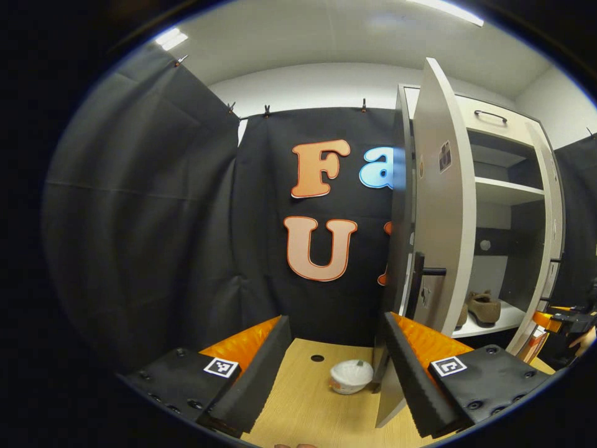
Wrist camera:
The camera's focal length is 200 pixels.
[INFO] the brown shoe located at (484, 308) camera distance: 30.5 centimetres
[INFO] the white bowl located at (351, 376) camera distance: 41.3 centimetres
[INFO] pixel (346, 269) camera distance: 80.7 centimetres
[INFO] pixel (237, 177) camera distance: 100.8 centimetres
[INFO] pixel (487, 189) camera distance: 35.7 centimetres
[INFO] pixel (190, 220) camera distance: 73.4 centimetres
